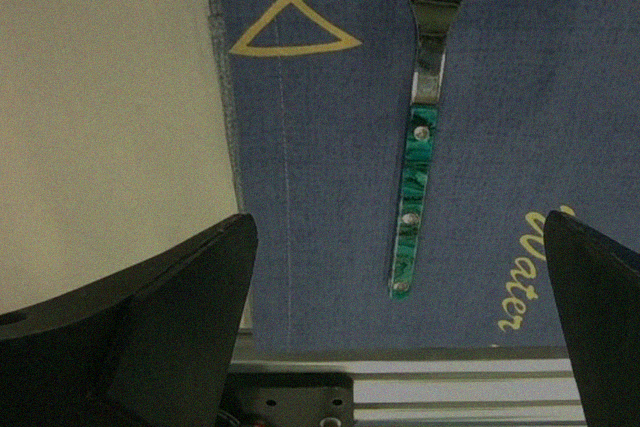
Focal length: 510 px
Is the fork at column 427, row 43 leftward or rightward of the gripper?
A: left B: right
B: right
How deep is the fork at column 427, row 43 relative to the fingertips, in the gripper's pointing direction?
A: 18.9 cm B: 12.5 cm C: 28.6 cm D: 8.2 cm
D: 8.2 cm
